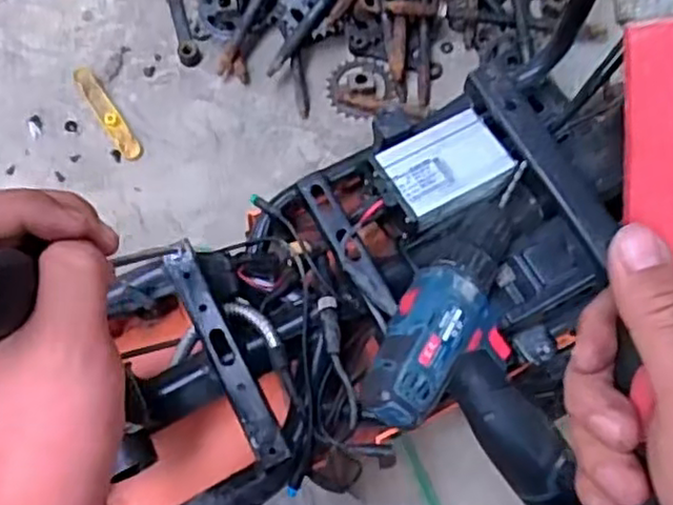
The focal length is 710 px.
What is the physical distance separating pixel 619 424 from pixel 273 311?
1.186 ft

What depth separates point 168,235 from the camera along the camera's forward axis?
0.875 m

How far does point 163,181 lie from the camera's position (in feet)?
2.975

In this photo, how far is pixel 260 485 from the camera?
519mm

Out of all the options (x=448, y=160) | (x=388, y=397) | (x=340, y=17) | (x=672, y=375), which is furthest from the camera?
(x=340, y=17)

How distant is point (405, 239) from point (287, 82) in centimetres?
42.5

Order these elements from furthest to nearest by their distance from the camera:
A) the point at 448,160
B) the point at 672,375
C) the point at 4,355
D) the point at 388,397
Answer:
the point at 448,160, the point at 388,397, the point at 4,355, the point at 672,375

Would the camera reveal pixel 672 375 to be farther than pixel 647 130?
No

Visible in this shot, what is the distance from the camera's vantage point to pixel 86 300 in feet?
0.823

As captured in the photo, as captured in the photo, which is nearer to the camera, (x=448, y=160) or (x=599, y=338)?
(x=599, y=338)

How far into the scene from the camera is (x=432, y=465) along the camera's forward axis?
79.8cm

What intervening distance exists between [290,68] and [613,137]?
487mm

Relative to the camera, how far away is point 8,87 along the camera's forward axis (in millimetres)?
953

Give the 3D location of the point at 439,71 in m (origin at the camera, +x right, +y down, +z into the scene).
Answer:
(0.138, -0.244, 0.951)

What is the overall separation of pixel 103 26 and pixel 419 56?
0.439 m

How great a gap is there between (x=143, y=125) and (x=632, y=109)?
0.775m

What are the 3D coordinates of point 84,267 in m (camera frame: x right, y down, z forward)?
(-0.090, 0.005, 0.253)

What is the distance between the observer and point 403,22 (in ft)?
3.025

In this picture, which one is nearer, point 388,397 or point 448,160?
point 388,397

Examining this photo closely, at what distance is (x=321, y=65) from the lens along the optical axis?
947mm

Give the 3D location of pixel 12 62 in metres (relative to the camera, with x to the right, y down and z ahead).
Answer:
(-0.443, -0.259, 0.964)

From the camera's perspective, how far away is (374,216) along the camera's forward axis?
0.578 m
